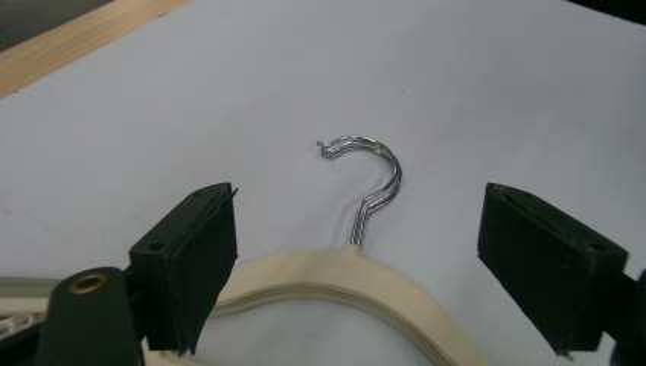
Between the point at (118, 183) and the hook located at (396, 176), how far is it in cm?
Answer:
about 17.5 cm
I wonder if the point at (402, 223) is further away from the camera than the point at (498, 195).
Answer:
yes
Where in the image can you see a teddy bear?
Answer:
no teddy bear visible
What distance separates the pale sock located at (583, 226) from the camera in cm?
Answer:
pale sock not visible
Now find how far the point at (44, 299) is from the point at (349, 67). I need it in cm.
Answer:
about 24.5 cm
